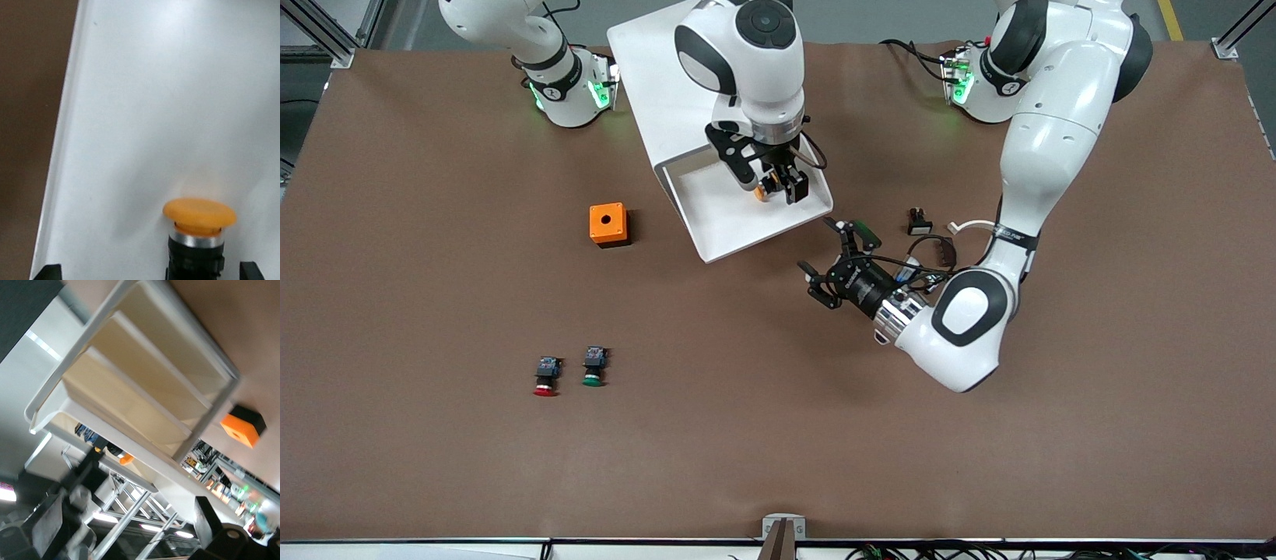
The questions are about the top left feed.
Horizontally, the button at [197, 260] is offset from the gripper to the right.
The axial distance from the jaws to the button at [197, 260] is 1.0 in.
